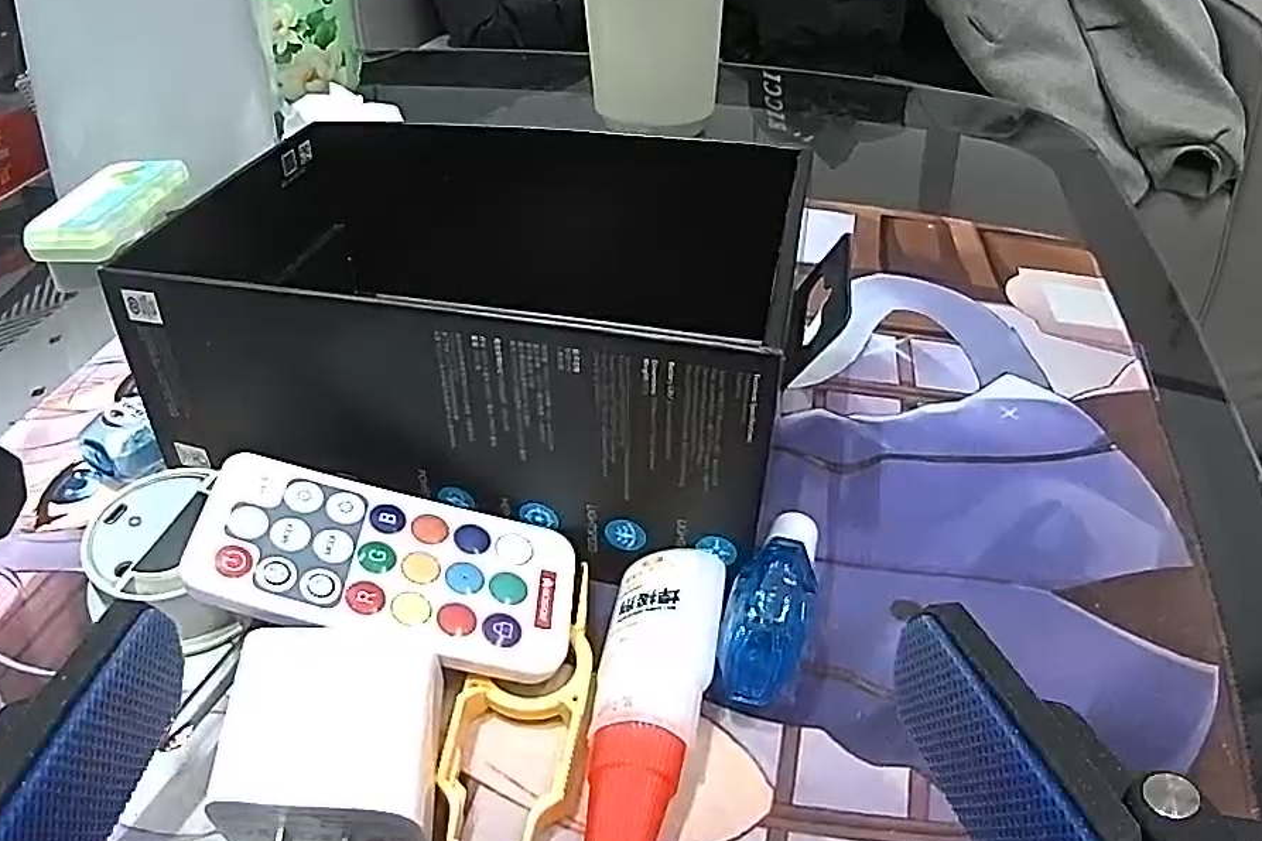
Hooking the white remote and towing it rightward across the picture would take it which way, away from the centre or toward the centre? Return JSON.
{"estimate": "toward the centre"}
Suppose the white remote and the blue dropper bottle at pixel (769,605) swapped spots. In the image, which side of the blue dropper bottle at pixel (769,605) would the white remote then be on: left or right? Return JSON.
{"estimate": "right"}
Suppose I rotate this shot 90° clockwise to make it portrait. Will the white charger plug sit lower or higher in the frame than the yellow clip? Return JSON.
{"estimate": "higher"}
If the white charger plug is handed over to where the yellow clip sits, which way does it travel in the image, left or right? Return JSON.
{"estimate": "right"}
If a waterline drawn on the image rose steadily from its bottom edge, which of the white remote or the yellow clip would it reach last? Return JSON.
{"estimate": "the white remote"}
